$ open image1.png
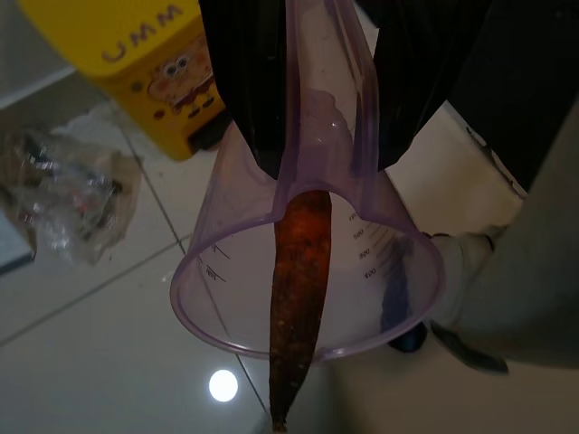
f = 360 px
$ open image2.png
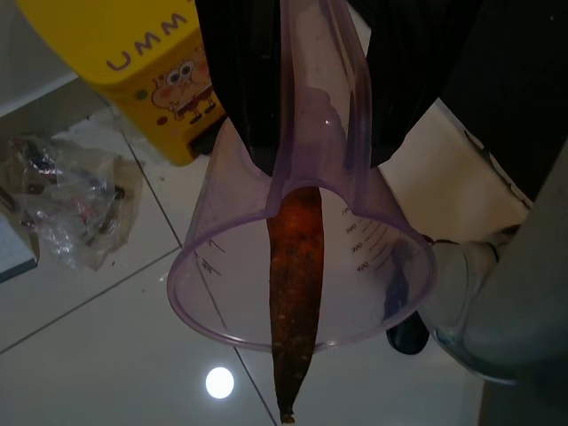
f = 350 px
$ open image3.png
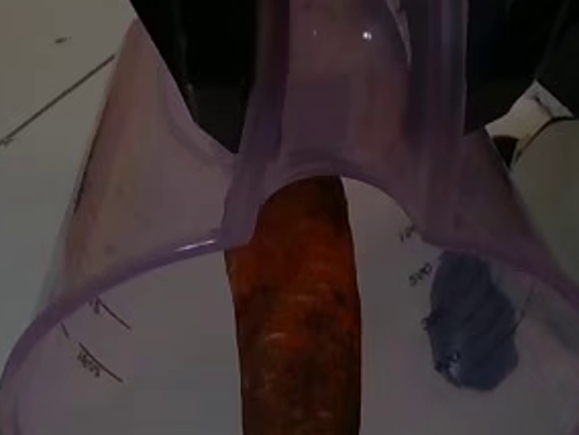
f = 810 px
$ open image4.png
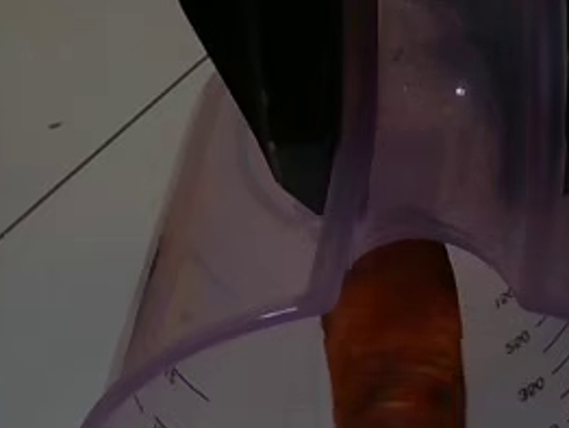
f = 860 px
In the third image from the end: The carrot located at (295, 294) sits 0.11 meters from the camera.
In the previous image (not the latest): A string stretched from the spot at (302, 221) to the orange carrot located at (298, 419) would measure 0.03 meters.
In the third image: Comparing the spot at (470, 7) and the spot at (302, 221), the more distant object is the spot at (302, 221).
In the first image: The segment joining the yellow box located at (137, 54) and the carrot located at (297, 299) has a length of 0.42 meters.
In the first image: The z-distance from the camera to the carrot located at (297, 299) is 0.11 meters.
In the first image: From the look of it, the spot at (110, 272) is 0.61 meters from the camera.
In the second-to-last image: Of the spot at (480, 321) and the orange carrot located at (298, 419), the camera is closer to the orange carrot located at (298, 419).
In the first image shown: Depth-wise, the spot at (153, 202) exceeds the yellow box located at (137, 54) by 0.24 meters.
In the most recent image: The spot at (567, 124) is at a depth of 0.08 meters.
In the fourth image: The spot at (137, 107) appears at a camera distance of 0.72 meters.
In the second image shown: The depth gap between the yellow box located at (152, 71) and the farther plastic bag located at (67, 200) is 0.14 meters.
